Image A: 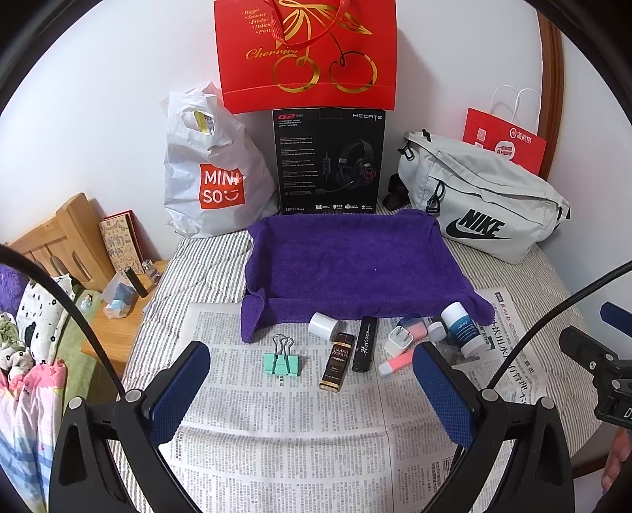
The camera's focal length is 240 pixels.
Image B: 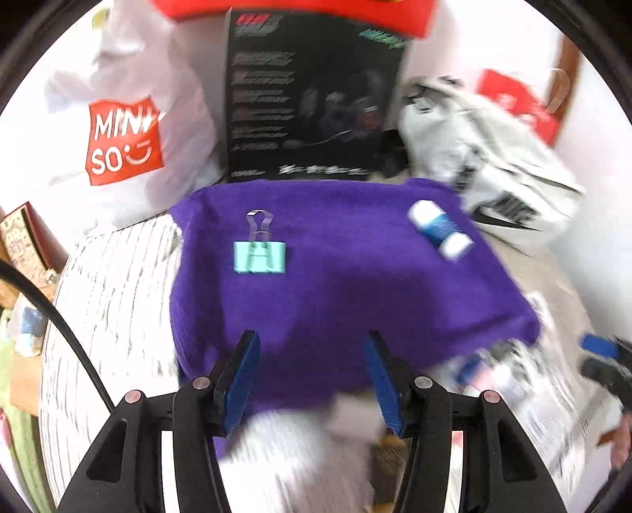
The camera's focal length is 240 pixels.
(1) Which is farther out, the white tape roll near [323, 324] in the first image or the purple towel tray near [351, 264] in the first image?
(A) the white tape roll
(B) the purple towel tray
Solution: B
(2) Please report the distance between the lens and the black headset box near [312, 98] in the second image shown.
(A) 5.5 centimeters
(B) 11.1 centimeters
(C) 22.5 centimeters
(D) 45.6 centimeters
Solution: C
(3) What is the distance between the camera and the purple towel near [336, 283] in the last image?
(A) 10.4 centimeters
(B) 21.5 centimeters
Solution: B
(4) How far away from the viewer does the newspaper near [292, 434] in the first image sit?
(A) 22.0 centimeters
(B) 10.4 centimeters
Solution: A
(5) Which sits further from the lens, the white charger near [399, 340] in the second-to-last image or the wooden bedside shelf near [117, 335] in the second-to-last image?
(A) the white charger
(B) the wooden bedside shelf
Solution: B
